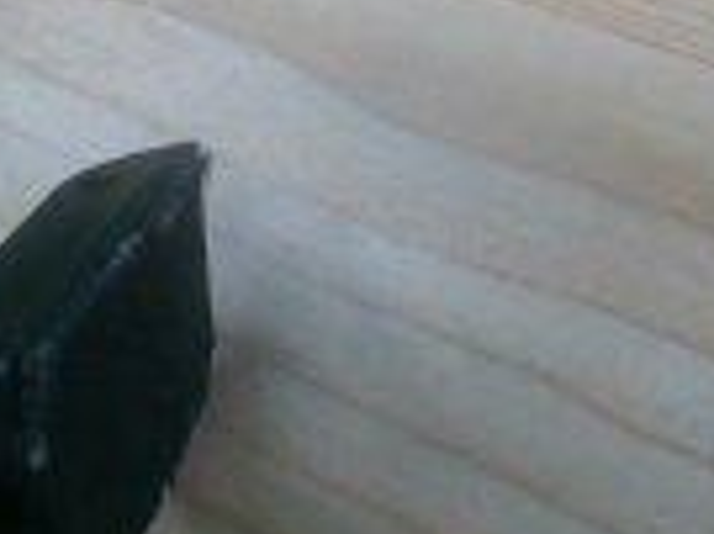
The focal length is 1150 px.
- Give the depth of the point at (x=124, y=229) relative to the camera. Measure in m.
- 0.079 metres
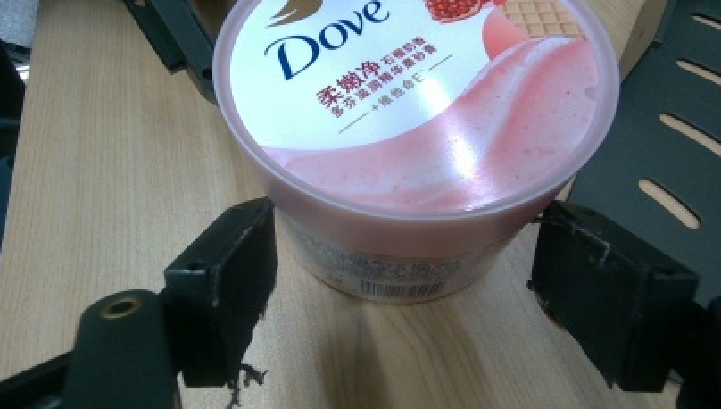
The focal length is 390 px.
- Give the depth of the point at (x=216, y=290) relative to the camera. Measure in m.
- 0.063 metres
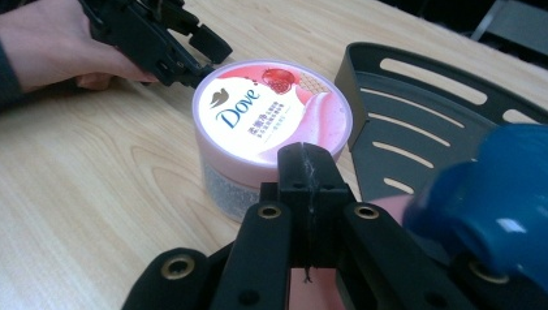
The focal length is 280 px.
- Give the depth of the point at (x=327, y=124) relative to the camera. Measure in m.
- 0.167 metres
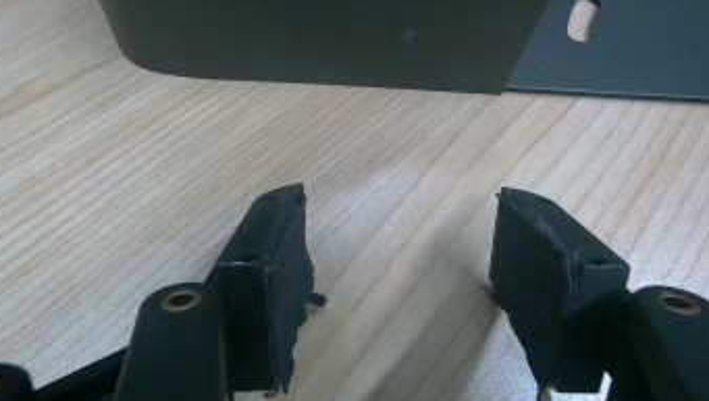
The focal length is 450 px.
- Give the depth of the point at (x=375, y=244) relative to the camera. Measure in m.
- 0.113 metres
